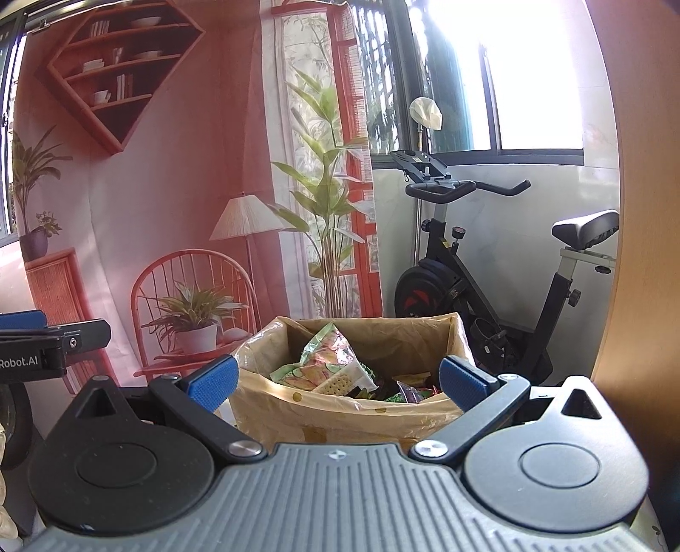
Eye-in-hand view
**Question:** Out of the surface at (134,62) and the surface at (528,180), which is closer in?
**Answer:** The surface at (134,62).

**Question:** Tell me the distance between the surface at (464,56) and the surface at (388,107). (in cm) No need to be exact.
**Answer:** 54 cm.

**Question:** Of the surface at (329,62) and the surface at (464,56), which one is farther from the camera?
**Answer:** The surface at (464,56).

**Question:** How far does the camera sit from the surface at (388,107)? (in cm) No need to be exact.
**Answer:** 160 cm.

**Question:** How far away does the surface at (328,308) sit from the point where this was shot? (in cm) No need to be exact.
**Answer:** 115 cm.

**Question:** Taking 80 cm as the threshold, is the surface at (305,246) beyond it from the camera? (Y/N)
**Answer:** Y.

